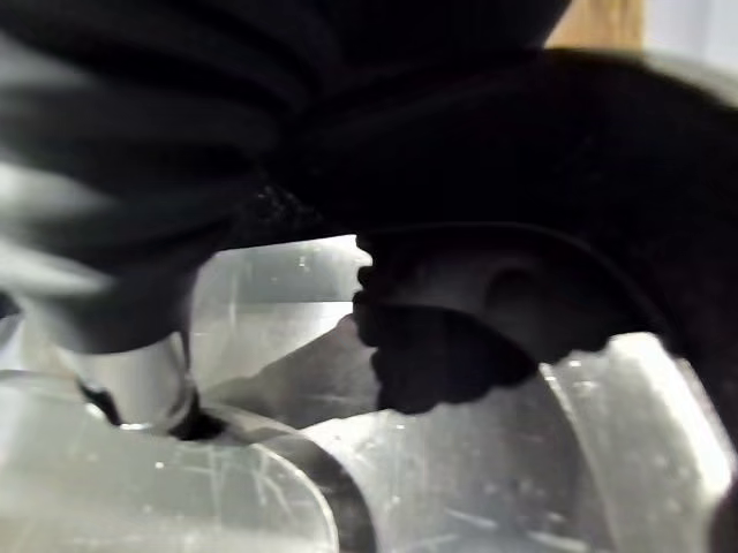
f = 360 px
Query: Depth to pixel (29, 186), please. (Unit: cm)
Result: 8.9 cm
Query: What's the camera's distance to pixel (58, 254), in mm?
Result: 102 mm
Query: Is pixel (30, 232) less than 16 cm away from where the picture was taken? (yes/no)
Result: yes
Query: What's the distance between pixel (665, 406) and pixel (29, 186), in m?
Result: 0.243 m
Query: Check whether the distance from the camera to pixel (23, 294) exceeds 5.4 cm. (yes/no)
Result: yes
